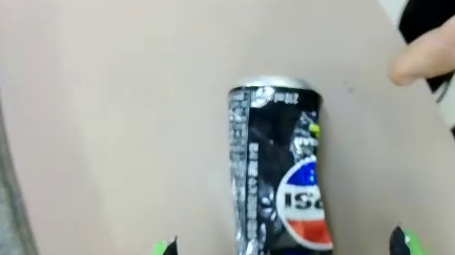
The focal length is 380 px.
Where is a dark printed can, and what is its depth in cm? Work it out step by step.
Location: (283, 236)
Endpoints: (232, 194), (321, 194)
Apparent span = 321 - 232 = 89 px
Real span ~ 4.1 cm
Distance from the camera = focal length * real span / apparent span = 380 * 4.1 / 89 = 17.5 cm
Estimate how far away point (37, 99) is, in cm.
24.0
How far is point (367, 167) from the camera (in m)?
0.218
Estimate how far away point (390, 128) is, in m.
0.221
